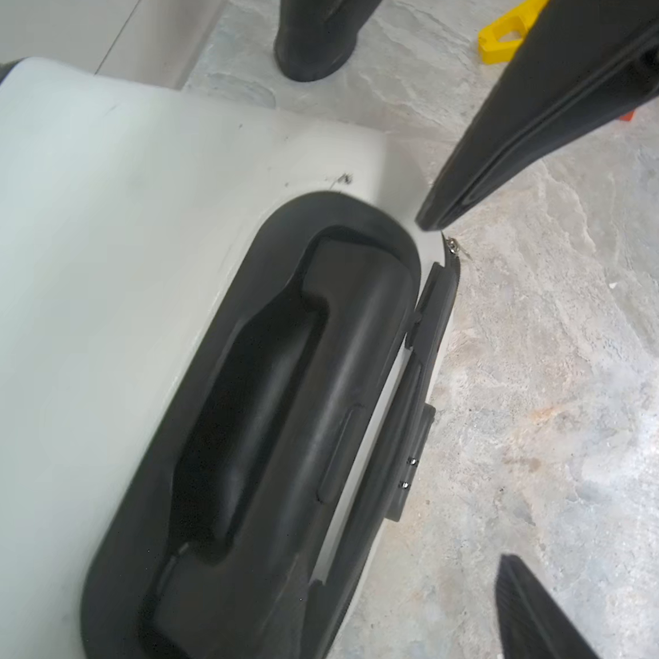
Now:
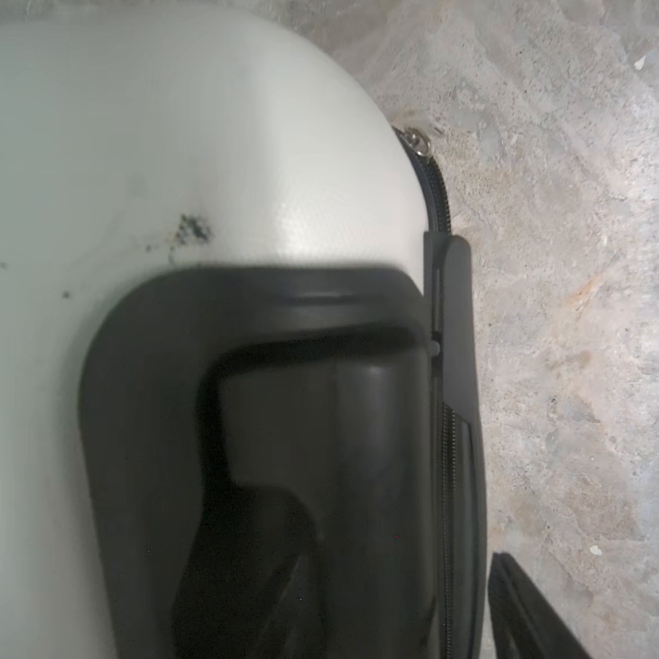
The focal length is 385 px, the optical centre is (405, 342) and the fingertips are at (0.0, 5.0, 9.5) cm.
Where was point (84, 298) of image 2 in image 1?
[292, 189]
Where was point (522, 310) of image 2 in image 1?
[497, 408]
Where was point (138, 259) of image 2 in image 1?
[319, 182]
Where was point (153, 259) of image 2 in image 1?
[325, 184]
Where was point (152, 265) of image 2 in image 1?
[323, 186]
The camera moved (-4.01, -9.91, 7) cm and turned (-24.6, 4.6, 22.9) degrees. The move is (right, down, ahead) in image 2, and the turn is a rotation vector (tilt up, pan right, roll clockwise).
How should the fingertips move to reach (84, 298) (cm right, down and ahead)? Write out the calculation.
Same point in image 1: (292, 189)
Lens distortion: small, but non-square pixels can throw off triangulation
Depth ~ 8.0 cm
Right of the camera = (x - centre x) * depth / focal length = (84 - 405) * 8.0 / 385 = -6.7 cm
Down from the camera = (y - centre y) * depth / focal length = (298 - 342) * 8.0 / 385 = -0.9 cm
Offset = (right, down, depth) - fingertips = (-6.7, -0.9, 8.0) - (0.0, 5.0, 9.5) = (-6.7, -5.9, -1.5) cm
Would closing now pinch that exact spot? no
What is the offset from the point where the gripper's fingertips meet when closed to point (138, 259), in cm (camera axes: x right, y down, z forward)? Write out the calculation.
Same point in image 1: (319, 182)
Lens distortion: small, but non-square pixels can throw off triangulation
Depth ~ 8.0 cm
Right of the camera = (x - centre x) * depth / focal length = (138 - 405) * 8.0 / 385 = -5.5 cm
Down from the camera = (y - centre y) * depth / focal length = (259 - 342) * 8.0 / 385 = -1.7 cm
Offset = (right, down, depth) - fingertips = (-5.5, -1.7, 8.0) - (0.0, 5.0, 9.5) = (-5.5, -6.7, -1.5) cm
Would closing now pinch that exact spot? no
